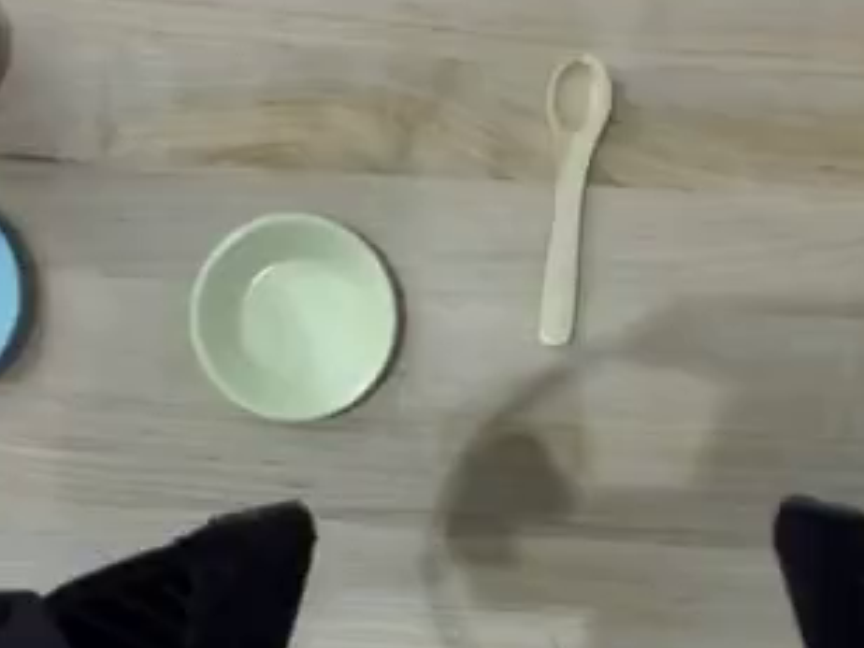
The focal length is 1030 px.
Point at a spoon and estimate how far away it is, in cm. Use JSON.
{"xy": [582, 91], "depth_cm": 39.0}
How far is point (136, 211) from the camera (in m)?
0.40
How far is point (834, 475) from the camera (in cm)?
39.3
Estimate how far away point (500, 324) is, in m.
0.40
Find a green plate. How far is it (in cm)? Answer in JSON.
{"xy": [293, 295], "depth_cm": 39.8}
